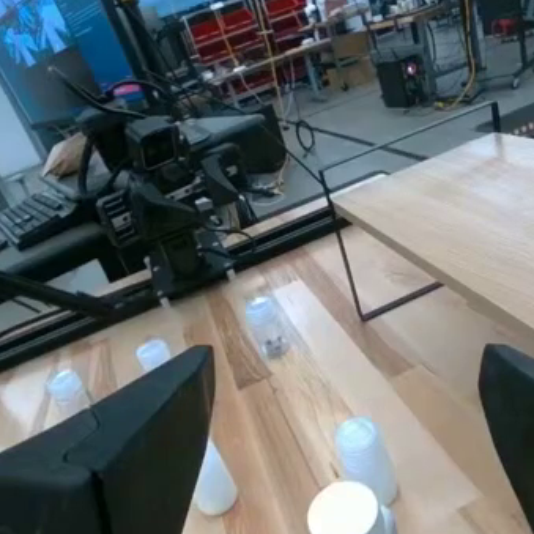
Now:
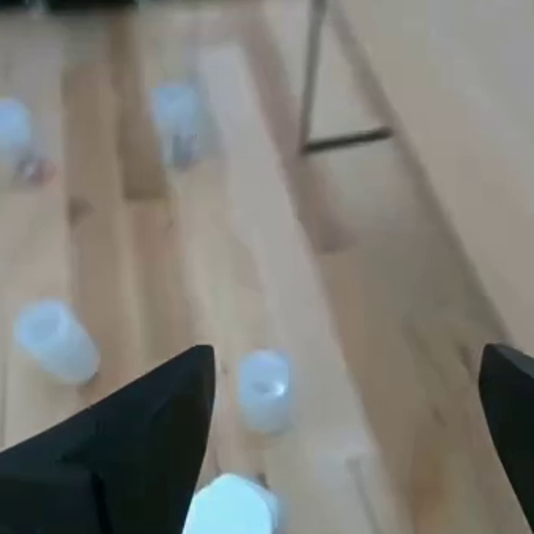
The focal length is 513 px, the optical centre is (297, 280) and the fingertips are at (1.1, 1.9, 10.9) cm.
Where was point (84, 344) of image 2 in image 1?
[223, 475]
